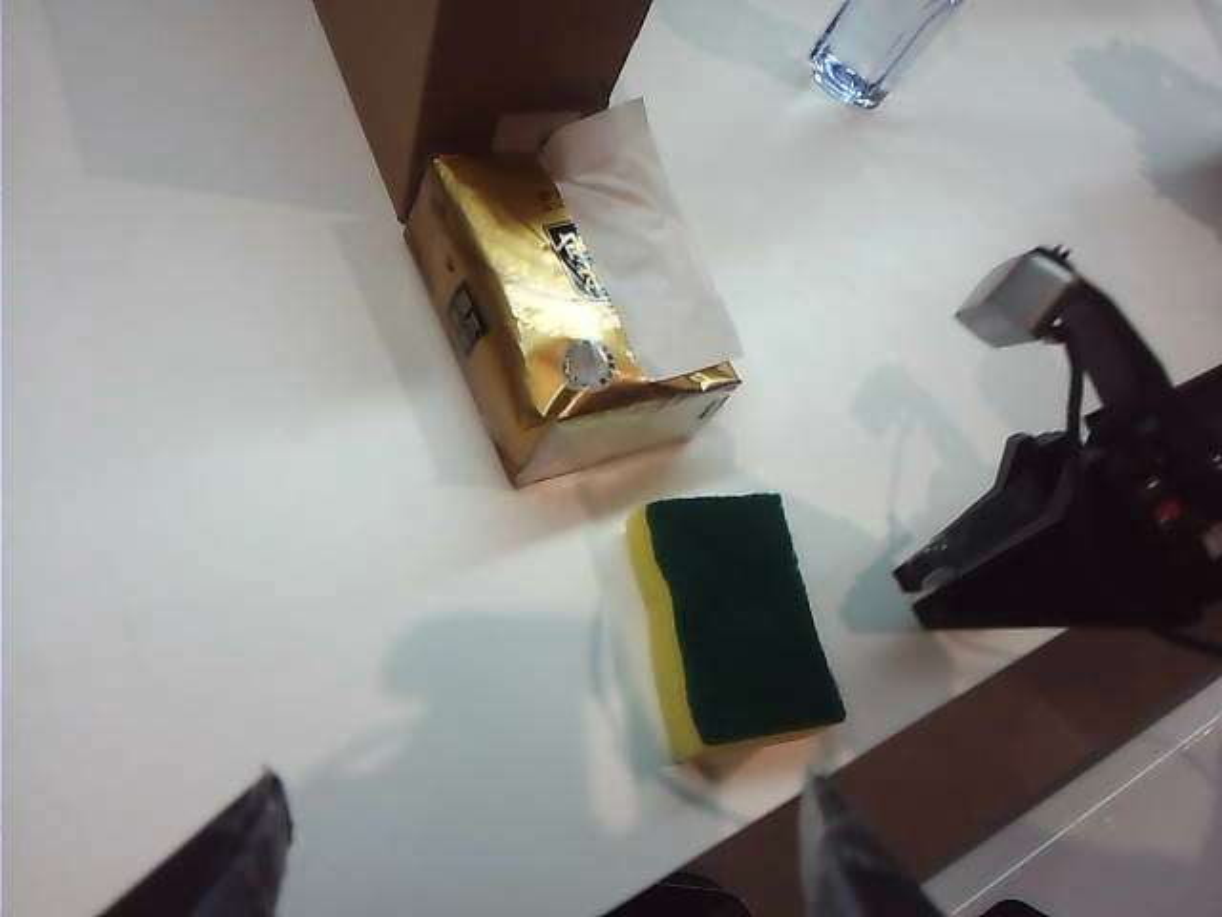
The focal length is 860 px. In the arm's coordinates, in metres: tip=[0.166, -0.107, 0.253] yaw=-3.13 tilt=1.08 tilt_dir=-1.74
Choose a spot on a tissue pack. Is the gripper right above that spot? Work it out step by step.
Tissue pack: at (564, 316)
Where the gripper would land: below the picture
Gap right in the picture ≈ 0.035 m
Gap up in the picture ≈ 0.215 m
Picture right, in the arm's axes = (cos(yaw), sin(yaw)) = (cos(-3.13), sin(-3.13)) = (-1.000, -0.012)
Picture up, in the arm's axes = (-sin(yaw), cos(yaw)) = (0.012, -1.000)
Move = gap right × picture right + gap up × picture up = 0.035 × (-1.000, -0.012) + 0.215 × (0.012, -1.000) = (-0.032, -0.215) m
Target = tip + move = (0.166, -0.107) + (-0.032, -0.215) = (0.134, -0.322) m
Length of the move = √((-0.032)² + (-0.215)²) = 0.217 m
Lined up (within 0.02 m)? 0.217 ≥ 0.02, so no
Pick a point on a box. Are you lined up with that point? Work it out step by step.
Box: at (478, 56)
Where the gripper would land: below the picture
Gap right in the picture ≈ -0.017 m
Gap up in the picture ≈ 0.294 m
Picture right, in the arm's axes = (cos(yaw), sin(yaw)) = (cos(-3.13), sin(-3.13)) = (-1.000, -0.012)
Picture up, in the arm's axes = (-sin(yaw), cos(yaw)) = (0.012, -1.000)
Move = gap right × picture right + gap up × picture up = -0.017 × (-1.000, -0.012) + 0.294 × (0.012, -1.000) = (0.021, -0.294) m
Target = tip + move = (0.166, -0.107) + (0.021, -0.294) = (0.187, -0.401) m
Length of the move = √(0.021² + (-0.294)²) = 0.295 m
Lined up (within 0.02 m)? 0.295 ≥ 0.02, so no
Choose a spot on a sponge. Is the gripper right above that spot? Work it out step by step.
Sponge: at (736, 623)
Where the gripper would land: below the picture
Gap right in the picture ≈ 0.127 m
Gap up in the picture ≈ 0.114 m
Picture right, in the arm's axes = (cos(yaw), sin(yaw)) = (cos(-3.13), sin(-3.13)) = (-1.000, -0.012)
Picture up, in the arm's axes = (-sin(yaw), cos(yaw)) = (0.012, -1.000)
Move = gap right × picture right + gap up × picture up = 0.127 × (-1.000, -0.012) + 0.114 × (0.012, -1.000) = (-0.126, -0.116) m
Target = tip + move = (0.166, -0.107) + (-0.126, -0.116) = (0.040, -0.223) m
Length of the move = √((-0.126)² + (-0.116)²) = 0.171 m
Lined up (within 0.02 m)? 0.171 ≥ 0.02, so no
